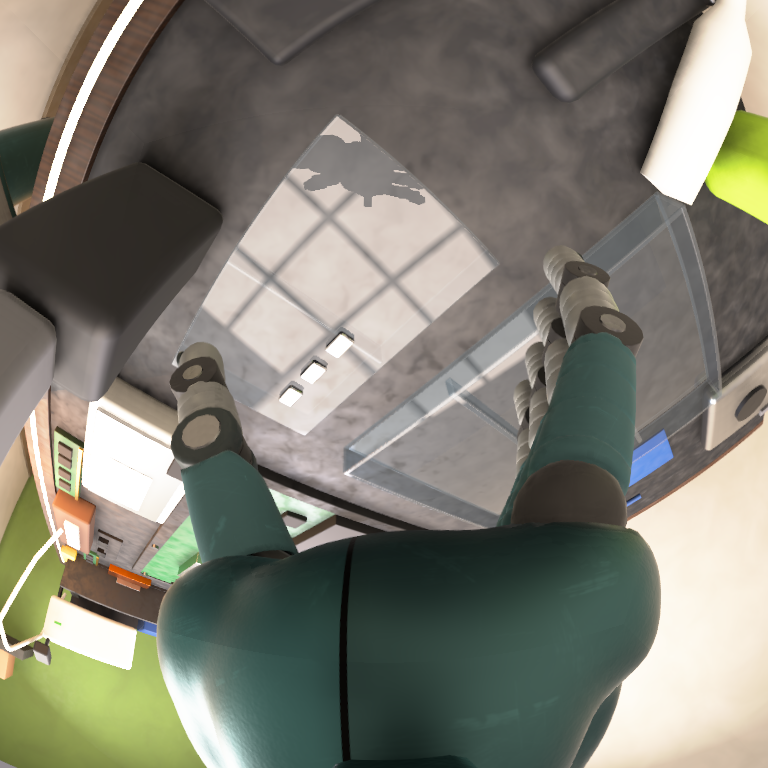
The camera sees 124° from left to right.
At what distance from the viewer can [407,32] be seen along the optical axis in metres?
0.203

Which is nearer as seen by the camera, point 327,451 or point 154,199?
point 154,199

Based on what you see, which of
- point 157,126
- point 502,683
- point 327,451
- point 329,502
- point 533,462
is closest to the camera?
point 502,683

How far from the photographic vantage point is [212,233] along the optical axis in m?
0.288

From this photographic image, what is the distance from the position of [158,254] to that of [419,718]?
10.87 inches

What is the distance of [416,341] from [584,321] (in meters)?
0.368

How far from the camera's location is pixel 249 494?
0.083 m

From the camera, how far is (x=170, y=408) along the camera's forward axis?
489 mm

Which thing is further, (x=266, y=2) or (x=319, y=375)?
(x=319, y=375)

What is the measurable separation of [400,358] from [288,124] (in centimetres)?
30.7

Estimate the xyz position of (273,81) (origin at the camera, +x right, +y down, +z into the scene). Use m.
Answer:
(-0.100, -0.274, 0.228)

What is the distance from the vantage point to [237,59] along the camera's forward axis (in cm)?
20.7

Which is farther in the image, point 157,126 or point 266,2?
point 157,126

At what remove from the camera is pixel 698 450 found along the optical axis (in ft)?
2.376

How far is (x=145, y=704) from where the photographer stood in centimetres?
151.7

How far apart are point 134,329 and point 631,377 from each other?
259 mm

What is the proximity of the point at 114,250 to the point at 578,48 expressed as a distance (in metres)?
0.410

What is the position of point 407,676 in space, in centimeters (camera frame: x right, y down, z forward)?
(0.2, 2.5, 2.3)

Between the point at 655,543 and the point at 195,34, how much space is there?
279.0 centimetres

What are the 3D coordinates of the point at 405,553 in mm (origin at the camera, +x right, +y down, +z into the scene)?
(2, 19, 36)

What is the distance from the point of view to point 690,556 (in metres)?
1.424

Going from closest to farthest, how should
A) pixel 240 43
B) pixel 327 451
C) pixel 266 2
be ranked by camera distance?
pixel 266 2 → pixel 240 43 → pixel 327 451

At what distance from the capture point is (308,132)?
267 millimetres
